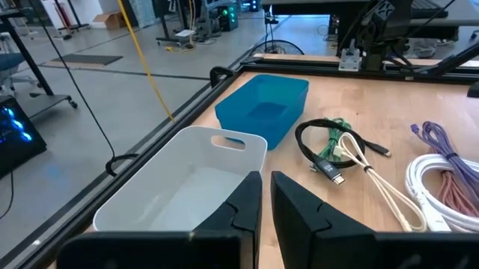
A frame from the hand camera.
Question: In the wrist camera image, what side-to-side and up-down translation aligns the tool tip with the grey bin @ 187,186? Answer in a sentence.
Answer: Slide 4 inches left and 6 inches down.

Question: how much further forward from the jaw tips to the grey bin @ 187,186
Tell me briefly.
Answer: About 9 inches, forward only.

